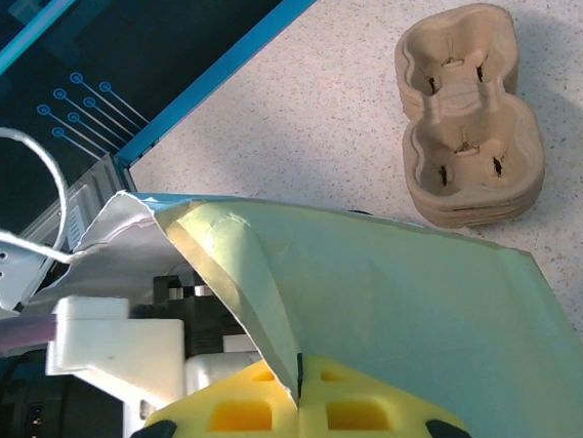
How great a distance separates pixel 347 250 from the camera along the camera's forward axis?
0.398 feet

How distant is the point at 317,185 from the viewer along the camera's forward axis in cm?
48.9

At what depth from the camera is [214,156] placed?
595mm

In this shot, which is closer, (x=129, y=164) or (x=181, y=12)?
(x=181, y=12)

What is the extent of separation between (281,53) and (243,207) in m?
0.575

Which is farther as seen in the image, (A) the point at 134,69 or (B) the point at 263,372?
(A) the point at 134,69

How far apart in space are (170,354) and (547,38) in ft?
1.666

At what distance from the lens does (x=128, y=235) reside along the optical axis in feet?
0.405

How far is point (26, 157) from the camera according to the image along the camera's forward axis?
0.663 meters

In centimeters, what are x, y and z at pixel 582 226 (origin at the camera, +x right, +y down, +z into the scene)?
(25.3, 0.6, 34.4)

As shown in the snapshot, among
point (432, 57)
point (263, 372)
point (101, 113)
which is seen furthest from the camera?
point (101, 113)

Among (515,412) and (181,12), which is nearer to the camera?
(515,412)

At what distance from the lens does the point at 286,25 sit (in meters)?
0.657

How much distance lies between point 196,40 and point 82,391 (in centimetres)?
64.4

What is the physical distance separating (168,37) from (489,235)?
562 mm

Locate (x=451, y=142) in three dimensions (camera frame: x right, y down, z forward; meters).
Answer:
(0.149, -0.071, 0.373)

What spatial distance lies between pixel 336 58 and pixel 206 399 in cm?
56.2

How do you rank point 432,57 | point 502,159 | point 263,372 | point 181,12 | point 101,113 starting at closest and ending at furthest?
1. point 263,372
2. point 502,159
3. point 432,57
4. point 181,12
5. point 101,113

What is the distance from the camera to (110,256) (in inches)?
5.25

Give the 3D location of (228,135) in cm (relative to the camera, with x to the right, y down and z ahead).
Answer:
(-9.3, -12.3, 59.9)

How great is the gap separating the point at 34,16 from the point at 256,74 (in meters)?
0.310

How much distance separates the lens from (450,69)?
1.368 feet

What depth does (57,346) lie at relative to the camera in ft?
0.293
